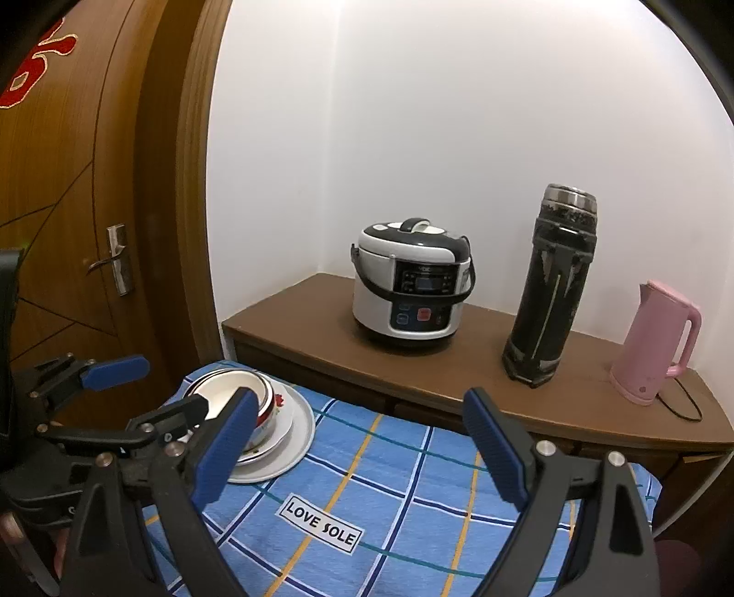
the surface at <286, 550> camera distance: 21 cm
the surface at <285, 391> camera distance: 40 cm
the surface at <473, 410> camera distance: 10 cm
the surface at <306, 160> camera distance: 65 cm
